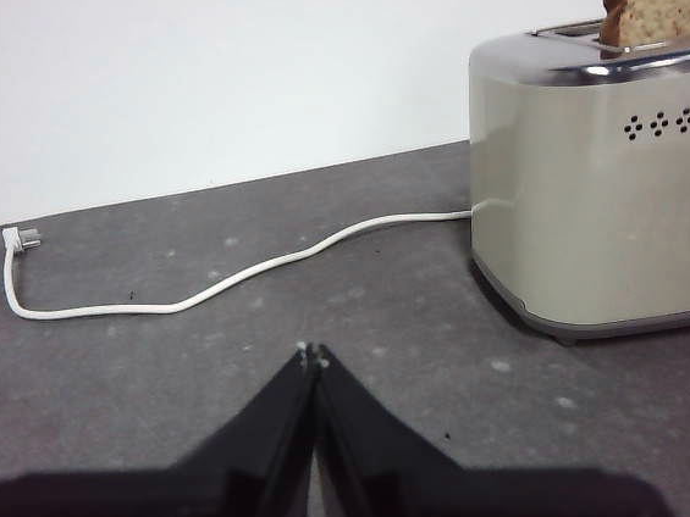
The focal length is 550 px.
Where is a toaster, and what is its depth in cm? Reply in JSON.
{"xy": [585, 178], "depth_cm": 30.3}
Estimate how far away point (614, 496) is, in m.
0.054
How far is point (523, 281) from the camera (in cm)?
35.9
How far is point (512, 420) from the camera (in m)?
0.314
